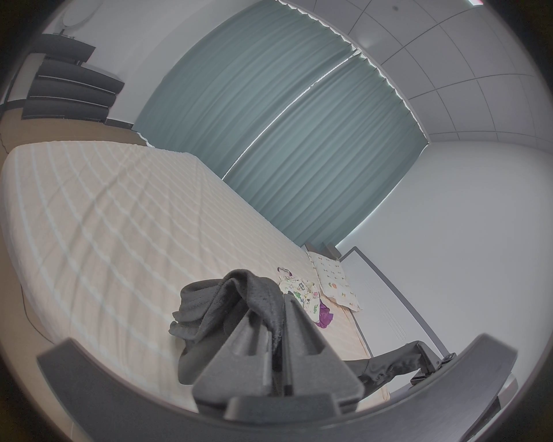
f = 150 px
<question>What's the camera's distance to the surface at (308,189) (feet)?</question>
<answer>5.7</answer>
<question>I'd like the distance from the camera to the surface at (216,184). In feet, please.</question>
<answer>3.8</answer>
<question>How far from the surface at (354,246) is the surface at (403,168) (feet)?</question>
<answer>4.4</answer>
<question>delta depth the surface at (354,246) vs the surface at (216,179) (feet)?</question>
<answer>1.3</answer>
<question>how far past the surface at (167,152) is the surface at (371,230), depth-wise
In feet, please.</question>
<answer>2.5</answer>
<question>What is the direct line distance between the surface at (371,230) and the surface at (216,184) (feet)?</question>
<answer>5.8</answer>
<question>Can you tell how far the surface at (403,168) is from the camera (feet)?</question>
<answer>5.3</answer>
<question>Could you work out the distance between the surface at (167,152) and the surface at (216,179) (feet)?</question>
<answer>1.6</answer>
